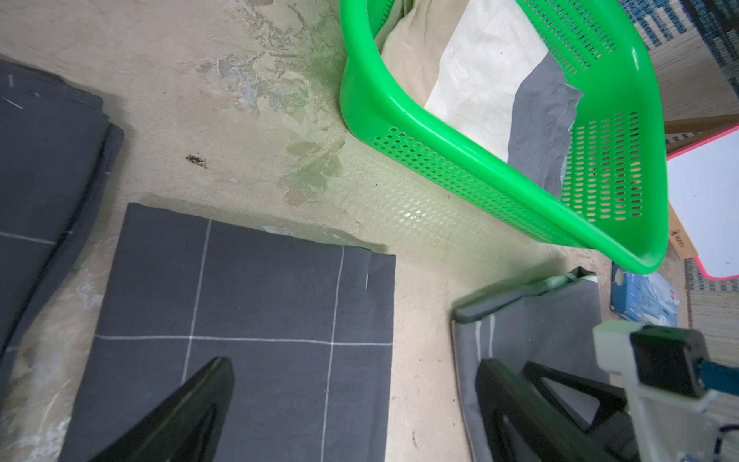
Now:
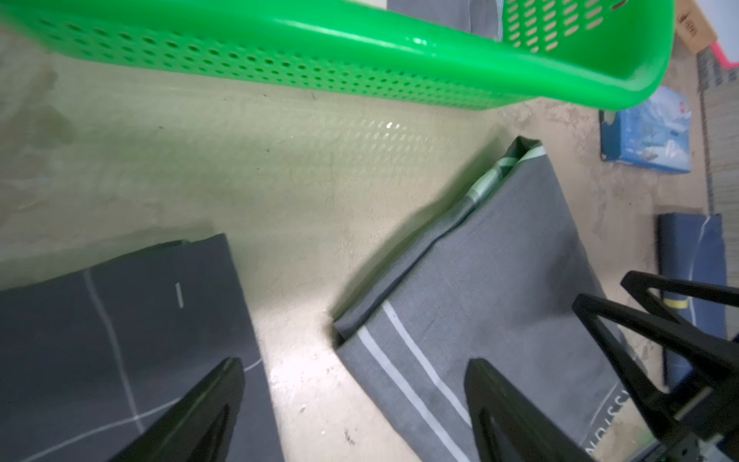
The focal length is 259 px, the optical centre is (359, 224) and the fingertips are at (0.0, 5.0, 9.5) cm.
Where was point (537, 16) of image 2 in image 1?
[583, 200]
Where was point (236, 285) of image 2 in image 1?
[393, 288]
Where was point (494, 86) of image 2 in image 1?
[557, 228]
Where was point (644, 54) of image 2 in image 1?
[649, 247]
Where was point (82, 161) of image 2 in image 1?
[340, 188]
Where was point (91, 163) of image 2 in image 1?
[343, 190]
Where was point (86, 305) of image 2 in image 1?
[334, 265]
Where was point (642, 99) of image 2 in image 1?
[646, 272]
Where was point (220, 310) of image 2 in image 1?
[383, 299]
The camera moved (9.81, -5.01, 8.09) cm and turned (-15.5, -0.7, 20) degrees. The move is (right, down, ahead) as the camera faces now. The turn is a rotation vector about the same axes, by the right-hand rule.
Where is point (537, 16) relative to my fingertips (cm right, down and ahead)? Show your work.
In image 1: (583, 200)
Lens distortion: small
Without the rotation = (583, 200) rotated by (15.5, 0.7, -20) degrees = (576, 38)
Shift in x = 576 − 537 = 39 px
Pixels from centre = 576 − 359 = 217 px
Depth = (focal length × move right − pixels from centre × move ahead) / shift = (259 × 9.81 − 217 × 8.09) / 39 = (2540.79 − 1755.53) / 39 = 785.26 / 39 = 20.1 cm
Right of the camera ≈ 14.0 cm
Down from the camera ≈ -15.2 cm
Offset = (right, down, depth) − fingertips = (14.0, -15.2, 20.1) − (0.0, 5.0, 9.5) = (14.0, -20.2, 10.6) cm
Is that point where the fingertips would close? no
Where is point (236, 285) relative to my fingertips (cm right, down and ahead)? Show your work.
In image 1: (393, 288)
Lens distortion: small
Without the rotation = (393, 288) rotated by (15.5, 0.7, -20) degrees = (403, 203)
Shift in x = 403 − 236 = 167 px
Pixels from centre = 403 − 359 = 44 px
Depth = (focal length × move right − pixels from centre × move ahead) / shift = (259 × 9.81 − 44 × 8.09) / 167 = (2540.79 − 355.96) / 167 = 2184.83 / 167 = 13.1 cm
Right of the camera ≈ -6.2 cm
Down from the camera ≈ 2.9 cm
Offset = (right, down, depth) − fingertips = (-6.2, 2.9, 13.1) − (0.0, 5.0, 9.5) = (-6.2, -2.1, 3.6) cm
Is that point where the fingertips would close? no
